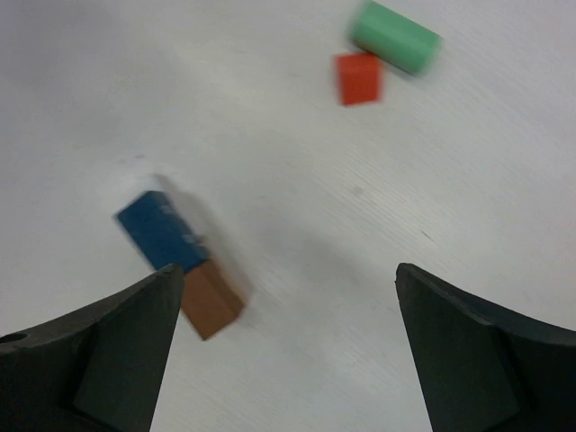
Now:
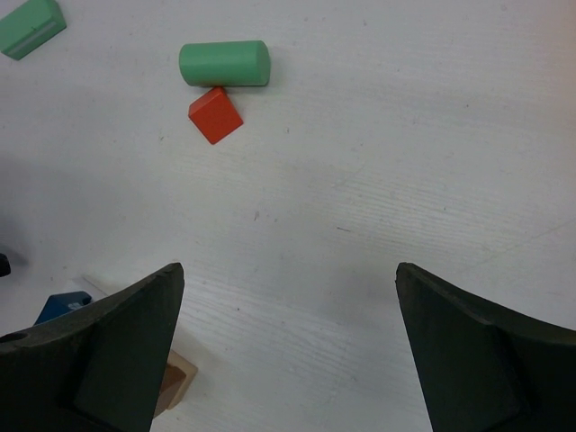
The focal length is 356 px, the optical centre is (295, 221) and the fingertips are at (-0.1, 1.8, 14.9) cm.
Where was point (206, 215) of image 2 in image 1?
[308, 169]
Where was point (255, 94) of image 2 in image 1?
[402, 79]
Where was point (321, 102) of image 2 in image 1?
[457, 119]
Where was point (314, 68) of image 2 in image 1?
[466, 85]
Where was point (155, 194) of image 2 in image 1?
[265, 126]
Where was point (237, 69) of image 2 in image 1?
[400, 49]
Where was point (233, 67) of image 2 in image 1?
[398, 46]
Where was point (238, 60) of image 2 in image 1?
[408, 42]
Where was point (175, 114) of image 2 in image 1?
[318, 58]
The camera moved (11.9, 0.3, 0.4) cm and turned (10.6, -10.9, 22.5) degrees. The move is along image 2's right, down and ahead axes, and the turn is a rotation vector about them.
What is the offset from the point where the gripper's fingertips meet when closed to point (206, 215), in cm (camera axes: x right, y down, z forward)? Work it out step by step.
In image 1: (308, 169)
Lens distortion: small
Corrected for the turn = (308, 169) rotated by (-10.6, 10.9, -22.5) degrees = (367, 219)
Shift in x = 367 - 206 = 161 px
Pixels from centre = 367 - 295 = 72 px
Depth = (focal length * move right - pixels from centre * move ahead) / shift = (356 * 11.9 - 72 * 0.4) / 161 = (4236.4 - 28.8) / 161 = 4207.6 / 161 = 26.1 cm
Right of the camera = (x - centre x) * depth / focal length = (206 - 295) * 26.1 / 356 = -6.5 cm
Down from the camera = (y - centre y) * depth / focal length = (215 - 221) * 26.1 / 356 = -0.4 cm
From the fingertips = (right, down, depth) - fingertips = (-6.5, -0.4, 26.1) - (-0.1, 1.8, 14.9) = (-6.4, -2.2, 11.2) cm
Between the fingers? no
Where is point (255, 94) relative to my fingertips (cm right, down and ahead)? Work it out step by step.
In image 1: (402, 79)
Lens distortion: small
Corrected for the turn = (402, 79) rotated by (-10.6, 10.9, -22.5) degrees = (418, 101)
Shift in x = 418 - 255 = 163 px
Pixels from centre = 418 - 295 = 123 px
Depth = (focal length * move right - pixels from centre * move ahead) / shift = (356 * 11.9 - 123 * 0.4) / 163 = (4236.4 - 49.2) / 163 = 4187.2 / 163 = 25.7 cm
Right of the camera = (x - centre x) * depth / focal length = (255 - 295) * 25.7 / 356 = -2.9 cm
Down from the camera = (y - centre y) * depth / focal length = (94 - 221) * 25.7 / 356 = -9.2 cm
From the fingertips = (right, down, depth) - fingertips = (-2.9, -9.2, 25.7) - (-0.1, 1.8, 14.9) = (-2.8, -11.0, 10.8) cm
Between the fingers? no
